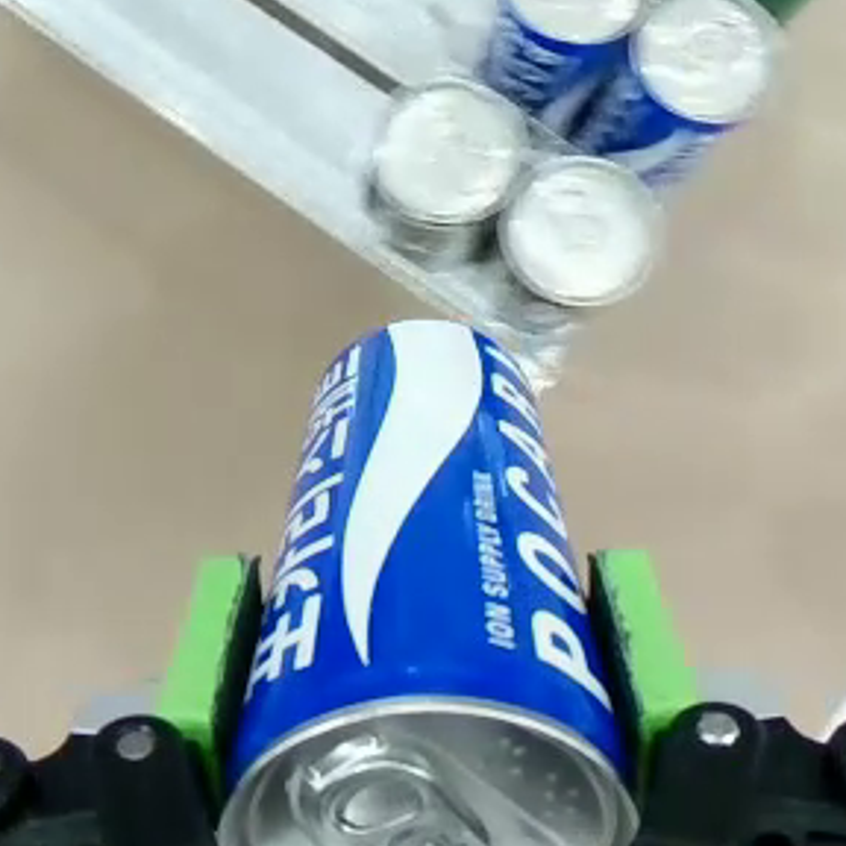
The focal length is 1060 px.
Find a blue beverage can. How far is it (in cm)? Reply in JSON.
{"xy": [430, 759], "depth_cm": 10.4}
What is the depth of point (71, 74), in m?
0.486
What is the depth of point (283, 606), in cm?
13.0
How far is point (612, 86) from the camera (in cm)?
38.5
